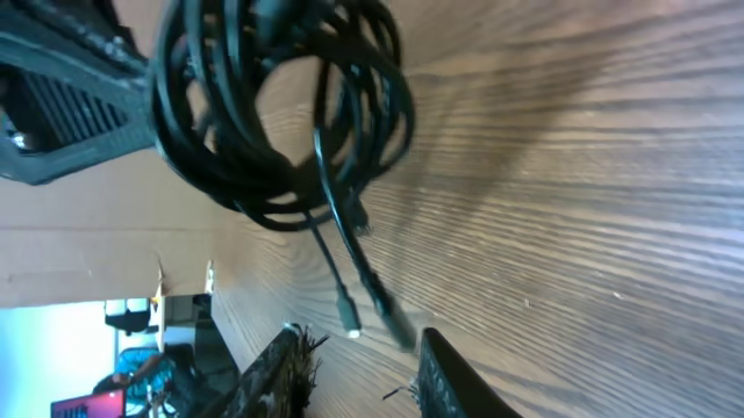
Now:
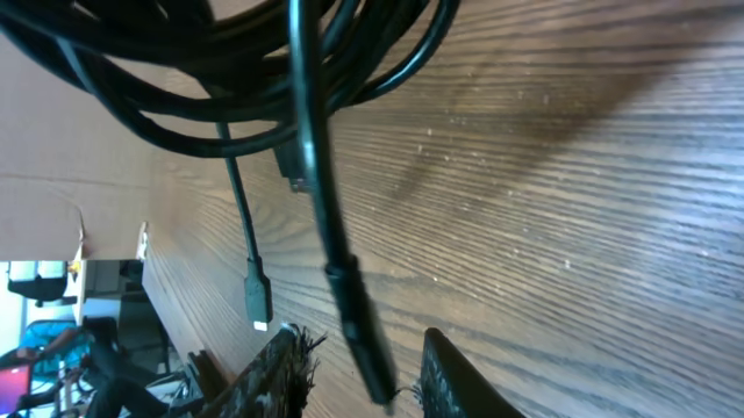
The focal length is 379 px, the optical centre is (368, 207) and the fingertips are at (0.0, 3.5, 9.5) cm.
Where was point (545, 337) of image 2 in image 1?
[516, 363]
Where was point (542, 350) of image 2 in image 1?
[513, 373]
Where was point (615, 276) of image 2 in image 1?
[560, 313]
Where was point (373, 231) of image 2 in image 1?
[387, 272]
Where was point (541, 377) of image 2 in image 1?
[514, 397]
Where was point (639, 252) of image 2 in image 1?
[574, 293]
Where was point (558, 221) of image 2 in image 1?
[516, 266]
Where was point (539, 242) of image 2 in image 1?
[506, 284]
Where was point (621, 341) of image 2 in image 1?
[568, 367]
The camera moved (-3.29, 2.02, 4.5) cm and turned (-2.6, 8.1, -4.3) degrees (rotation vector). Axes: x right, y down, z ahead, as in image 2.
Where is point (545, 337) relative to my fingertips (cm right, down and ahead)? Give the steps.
Same point in image 1: (516, 363)
Lens distortion: small
Without the rotation = (516, 363) rotated by (2.6, -8.1, 4.3) degrees = (445, 345)
Disparity in x = 445 - 545 = -100 px
Pixels from centre = 445 - 368 = 77 px
Depth = (focal length · move right - pixels from centre · move ahead) / disparity = (379 · (-3.29) - 77 · 4.5) / (-100) = (-1246.91 - 346.5) / (-100) = -1593.41 / (-100) = 15.9 cm
Right of the camera = (x - centre x) · depth / focal length = (545 - 368) · 15.9 / 379 = 7.4 cm
Down from the camera = (y - centre y) · depth / focal length = (337 - 207) · 15.9 / 379 = 5.5 cm
From the fingertips = (right, down, depth) - fingertips = (7.4, 5.5, 15.9) - (0.0, 3.5, 9.5) = (7.4, 2.0, 6.4) cm
If I closed now, would that point be between the fingertips? no
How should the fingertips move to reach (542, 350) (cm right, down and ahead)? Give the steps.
Same point in image 1: (513, 373)
Lens distortion: small
Without the rotation = (513, 373) rotated by (2.6, -8.1, 4.3) degrees = (441, 355)
Disparity in x = 441 - 542 = -101 px
Pixels from centre = 441 - 368 = 73 px
Depth = (focal length · move right - pixels from centre · move ahead) / disparity = (379 · (-3.29) - 73 · 4.5) / (-101) = (-1246.91 - 328.5) / (-101) = -1575.41 / (-101) = 15.6 cm
Right of the camera = (x - centre x) · depth / focal length = (542 - 368) · 15.6 / 379 = 7.2 cm
Down from the camera = (y - centre y) · depth / focal length = (350 - 207) · 15.6 / 379 = 5.9 cm
From the fingertips = (right, down, depth) - fingertips = (7.2, 5.9, 15.6) - (0.0, 3.5, 9.5) = (7.2, 2.4, 6.1) cm
If I closed now, would that point be between the fingertips? no
